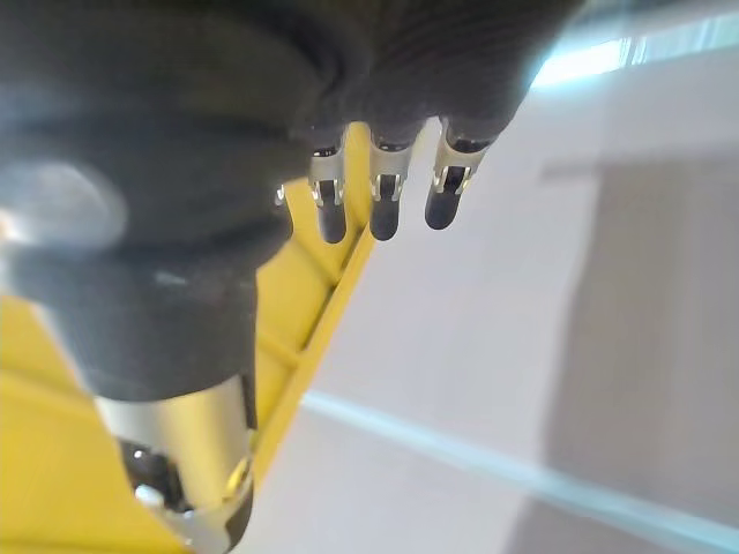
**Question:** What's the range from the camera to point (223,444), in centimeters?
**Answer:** Looks like 6.9 centimeters.

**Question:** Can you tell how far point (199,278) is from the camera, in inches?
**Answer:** I'd say 1.9 inches.

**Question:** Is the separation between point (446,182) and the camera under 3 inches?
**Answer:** No

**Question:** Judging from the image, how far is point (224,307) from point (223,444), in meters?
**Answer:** Looks like 0.031 meters.

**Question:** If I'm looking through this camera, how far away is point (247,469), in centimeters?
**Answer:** Approximately 8.2 centimeters.

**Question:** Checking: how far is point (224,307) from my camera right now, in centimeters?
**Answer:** Looks like 5.6 centimeters.

